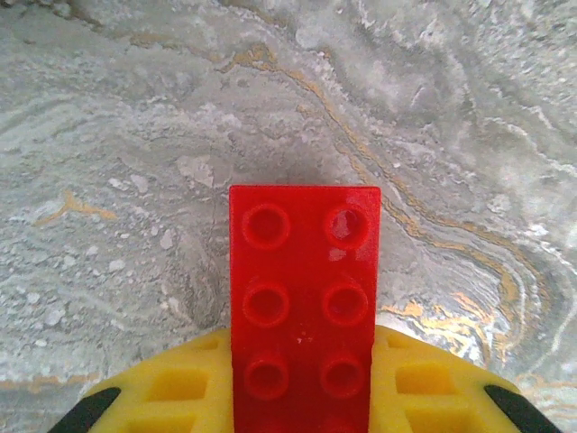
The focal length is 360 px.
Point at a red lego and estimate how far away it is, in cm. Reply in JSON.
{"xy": [305, 241], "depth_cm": 7.4}
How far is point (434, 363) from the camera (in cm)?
7.1
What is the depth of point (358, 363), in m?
0.08
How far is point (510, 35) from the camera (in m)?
0.10
